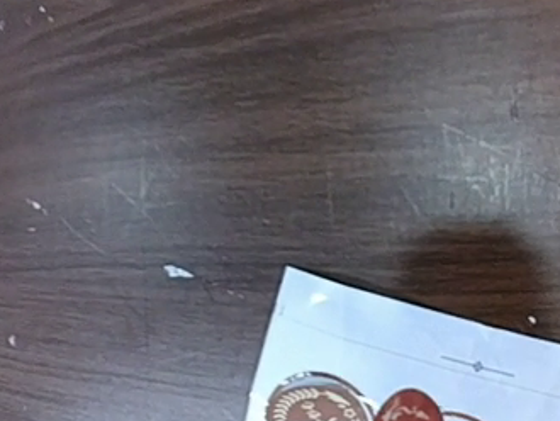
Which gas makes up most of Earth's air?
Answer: Nitrogen.
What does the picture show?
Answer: A white sheet with red and gold round designs lies on a scratched, dark brown wooden surface.
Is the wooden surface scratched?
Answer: Yes, the wooden surface has visible scratches.
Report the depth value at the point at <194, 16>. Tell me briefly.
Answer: The camera is 17.4 cm from the point at <194, 16>.
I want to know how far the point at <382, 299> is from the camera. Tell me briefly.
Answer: Looks like 15.0 cm.
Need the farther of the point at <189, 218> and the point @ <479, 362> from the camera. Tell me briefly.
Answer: The point at <189, 218>.
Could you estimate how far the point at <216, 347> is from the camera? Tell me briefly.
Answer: 16.5 cm or so.
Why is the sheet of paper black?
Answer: It's not black; it's white.
